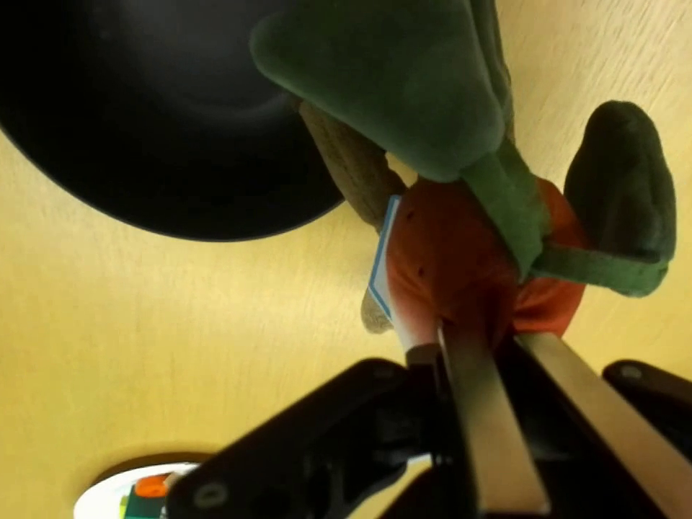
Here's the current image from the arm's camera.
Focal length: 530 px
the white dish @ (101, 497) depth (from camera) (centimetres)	55.0
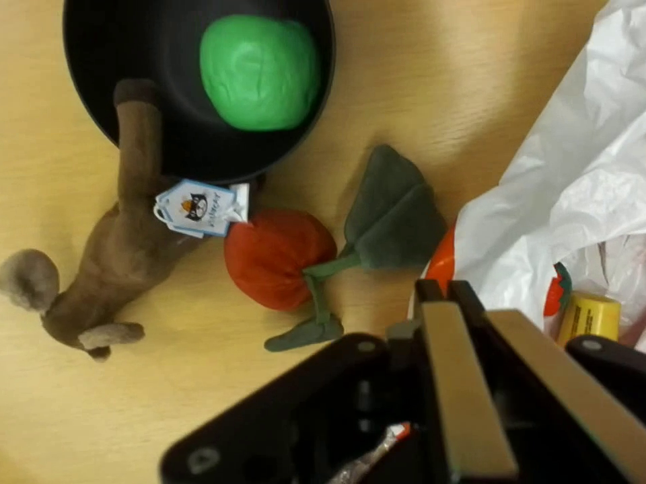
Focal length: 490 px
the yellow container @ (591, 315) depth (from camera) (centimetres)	36.6
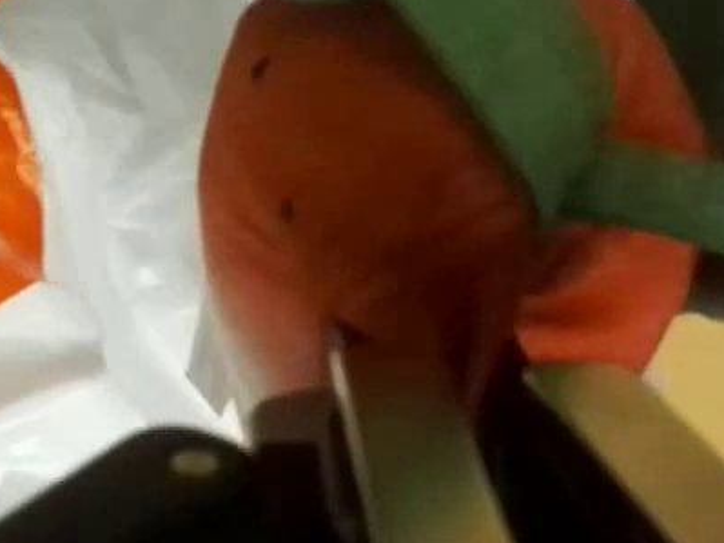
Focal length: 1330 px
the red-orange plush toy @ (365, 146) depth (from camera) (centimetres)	13.7
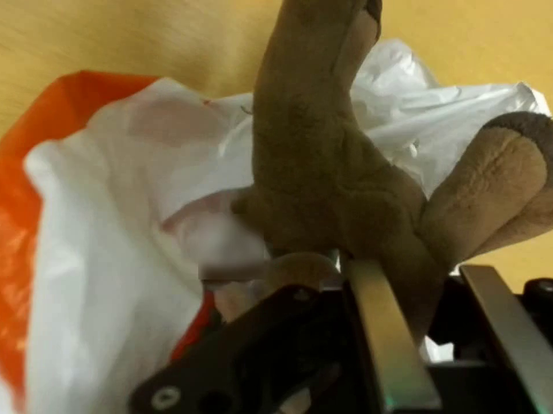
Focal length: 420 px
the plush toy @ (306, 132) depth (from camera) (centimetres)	13.1
